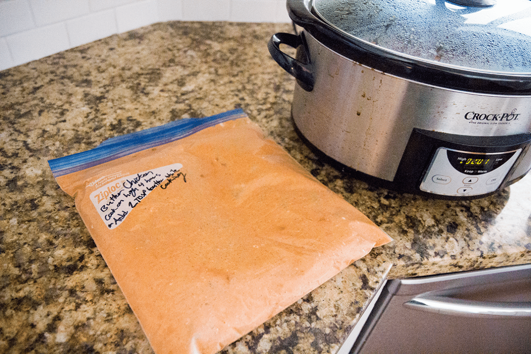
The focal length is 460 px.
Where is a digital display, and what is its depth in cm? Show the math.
Location: (477, 161)
Edges: (450, 162), (514, 154)
Apparent size = sqrt((514 - 450)**2 + (162 - 154)**2) = 64 px
Real size ~ 7.8 cm
Distance = focal length * real size / apparent size = 460 * 7.8 / 64 = 56.1 cm
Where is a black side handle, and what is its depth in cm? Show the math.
Location: (290, 61)
Edges: (275, 34), (311, 90)
Apparent size = sqrt((311 - 275)**2 + (90 - 34)**2) = 67 px
Real size ~ 8.6 cm
Distance = focal length * real size / apparent size = 460 * 8.6 / 67 = 59.0 cm
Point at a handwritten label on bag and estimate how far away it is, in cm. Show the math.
Location: (132, 192)
Edges: (98, 210), (181, 166)
Apparent size = sqrt((181 - 98)**2 + (210 - 166)**2) = 94 px
Real size ~ 11.3 cm
Distance = focal length * real size / apparent size = 460 * 11.3 / 94 = 55.3 cm
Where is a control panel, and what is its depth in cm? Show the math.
Location: (466, 171)
Edges: (422, 180), (513, 163)
Apparent size = sqrt((513 - 422)**2 + (180 - 163)**2) = 93 px
Real size ~ 11.4 cm
Distance = focal length * real size / apparent size = 460 * 11.4 / 93 = 56.4 cm
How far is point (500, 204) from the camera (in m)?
0.640
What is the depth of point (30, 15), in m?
0.774
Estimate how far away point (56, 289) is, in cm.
48.6
